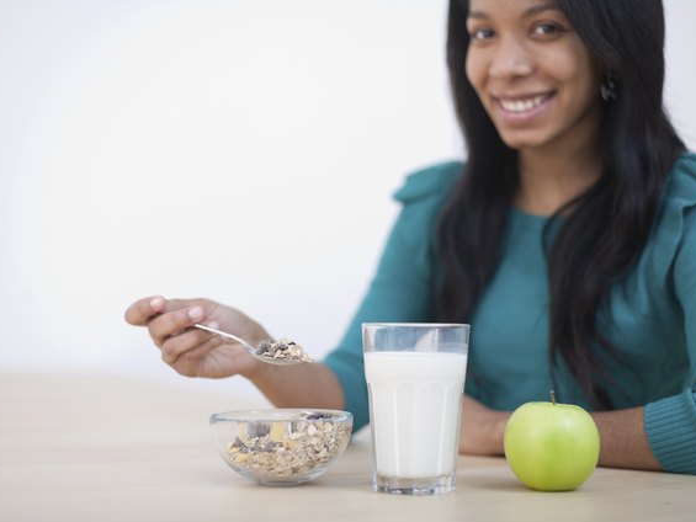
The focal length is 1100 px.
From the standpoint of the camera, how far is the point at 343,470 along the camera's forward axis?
53.2 inches

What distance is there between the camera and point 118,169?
4.16 meters

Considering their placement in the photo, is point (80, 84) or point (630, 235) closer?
point (630, 235)

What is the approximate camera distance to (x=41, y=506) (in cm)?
105

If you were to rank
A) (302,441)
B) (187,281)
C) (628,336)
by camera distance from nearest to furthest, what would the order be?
(302,441) → (628,336) → (187,281)

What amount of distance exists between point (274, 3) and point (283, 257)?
98 centimetres

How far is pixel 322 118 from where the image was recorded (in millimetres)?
4175

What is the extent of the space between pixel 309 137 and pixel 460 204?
86.5 inches

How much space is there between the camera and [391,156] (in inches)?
163

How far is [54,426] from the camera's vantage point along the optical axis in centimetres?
179

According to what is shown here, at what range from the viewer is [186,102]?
13.6ft

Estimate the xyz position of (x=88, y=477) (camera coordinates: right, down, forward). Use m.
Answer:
(-0.29, 0.25, 1.24)

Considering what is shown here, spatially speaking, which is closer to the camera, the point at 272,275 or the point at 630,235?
the point at 630,235

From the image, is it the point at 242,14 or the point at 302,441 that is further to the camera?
the point at 242,14

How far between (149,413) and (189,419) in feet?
0.45

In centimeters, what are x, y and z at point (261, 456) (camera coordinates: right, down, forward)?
(-9, 21, 116)

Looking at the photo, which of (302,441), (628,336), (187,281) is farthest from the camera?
(187,281)

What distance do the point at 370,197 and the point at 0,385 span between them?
71.4 inches

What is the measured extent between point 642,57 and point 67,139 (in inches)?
113

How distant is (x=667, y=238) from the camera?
1.69 meters

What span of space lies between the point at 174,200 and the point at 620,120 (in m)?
2.55

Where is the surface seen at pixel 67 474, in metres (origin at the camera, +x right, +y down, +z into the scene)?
(-0.32, 0.25, 1.26)

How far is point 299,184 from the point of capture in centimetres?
417
